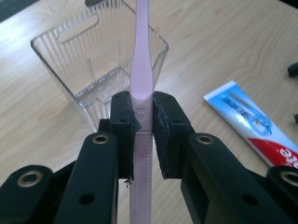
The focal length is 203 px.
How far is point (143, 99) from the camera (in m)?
0.09
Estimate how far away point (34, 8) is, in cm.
38.3
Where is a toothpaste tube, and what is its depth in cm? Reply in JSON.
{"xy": [266, 135], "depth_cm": 24.5}
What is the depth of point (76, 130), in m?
0.28
